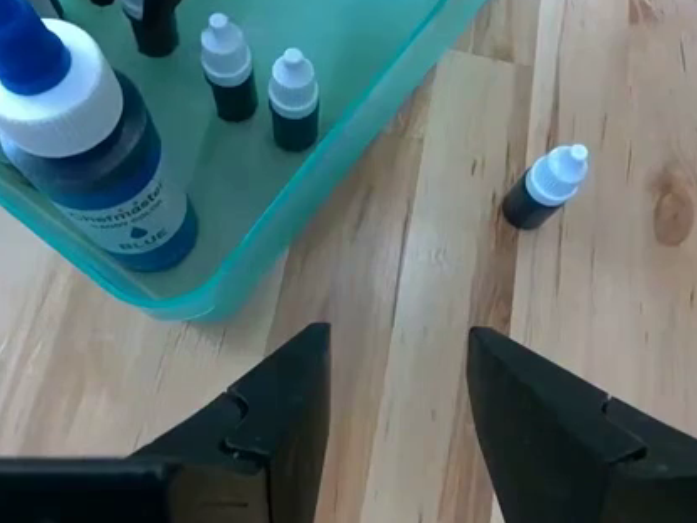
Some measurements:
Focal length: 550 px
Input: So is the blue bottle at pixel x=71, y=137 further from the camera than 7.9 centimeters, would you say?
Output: Yes.
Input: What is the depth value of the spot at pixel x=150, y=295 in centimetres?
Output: 19.9 centimeters.
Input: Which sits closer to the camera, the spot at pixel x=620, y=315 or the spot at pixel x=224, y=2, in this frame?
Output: The spot at pixel x=620, y=315.
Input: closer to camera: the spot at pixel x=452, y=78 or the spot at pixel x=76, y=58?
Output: The spot at pixel x=76, y=58.
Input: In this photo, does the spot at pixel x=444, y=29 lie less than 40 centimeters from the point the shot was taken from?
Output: Yes.
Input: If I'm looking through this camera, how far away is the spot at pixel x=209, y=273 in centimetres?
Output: 20.4 centimeters.
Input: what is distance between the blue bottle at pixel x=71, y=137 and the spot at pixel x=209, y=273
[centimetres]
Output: 8.7 centimeters.
